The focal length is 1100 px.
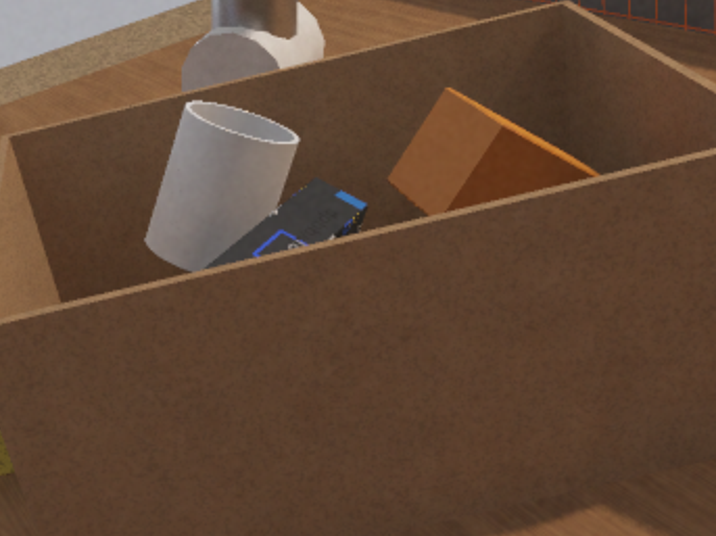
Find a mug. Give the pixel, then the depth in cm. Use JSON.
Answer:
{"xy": [218, 182], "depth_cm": 61.0}

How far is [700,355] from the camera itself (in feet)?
1.847

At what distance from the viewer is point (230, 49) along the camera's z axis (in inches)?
35.48

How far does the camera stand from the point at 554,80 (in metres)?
0.762

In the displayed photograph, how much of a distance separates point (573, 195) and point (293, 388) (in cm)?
15.4

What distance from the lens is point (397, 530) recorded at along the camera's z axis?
0.573 m

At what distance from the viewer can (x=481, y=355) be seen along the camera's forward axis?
1.756ft

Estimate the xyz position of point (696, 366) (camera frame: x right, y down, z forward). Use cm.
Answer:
(16.1, 4.7, 56.5)

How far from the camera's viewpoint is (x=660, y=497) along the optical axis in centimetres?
57.5

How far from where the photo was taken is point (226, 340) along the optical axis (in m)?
0.501

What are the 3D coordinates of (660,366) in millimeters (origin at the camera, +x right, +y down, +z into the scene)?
(143, 47, 561)

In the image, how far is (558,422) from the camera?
0.563m
